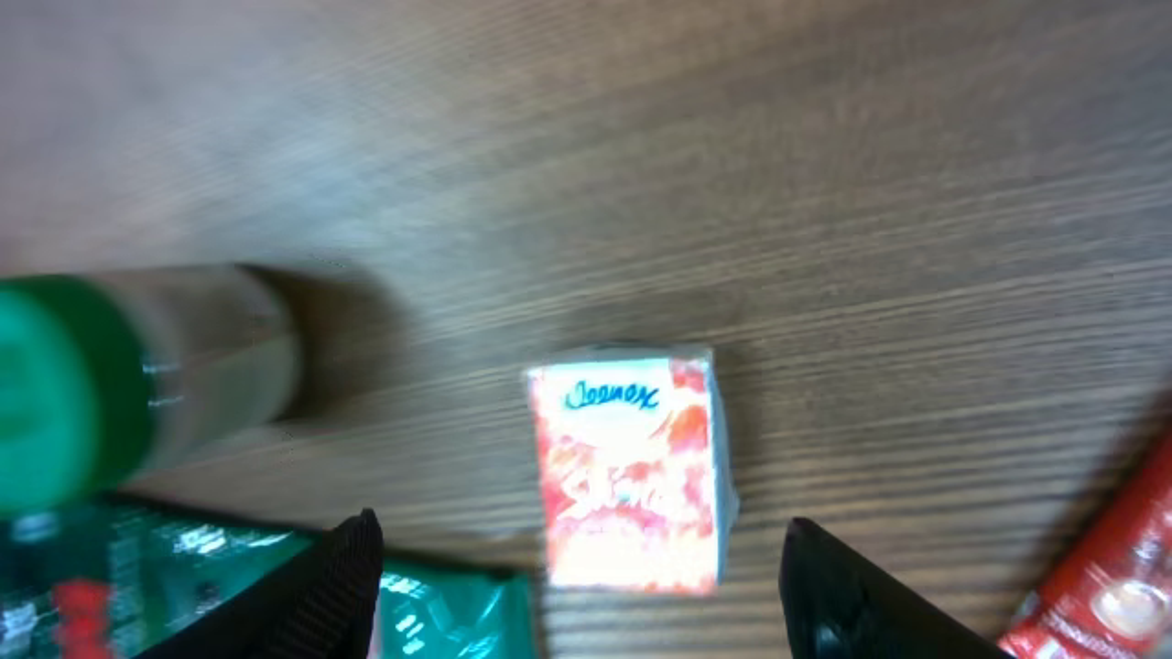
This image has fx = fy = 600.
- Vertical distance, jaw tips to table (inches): 4
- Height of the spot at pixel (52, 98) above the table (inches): 0
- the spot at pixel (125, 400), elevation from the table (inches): 3
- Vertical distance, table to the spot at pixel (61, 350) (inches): 3
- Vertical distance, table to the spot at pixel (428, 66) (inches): 0
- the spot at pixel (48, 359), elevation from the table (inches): 3
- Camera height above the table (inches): 8
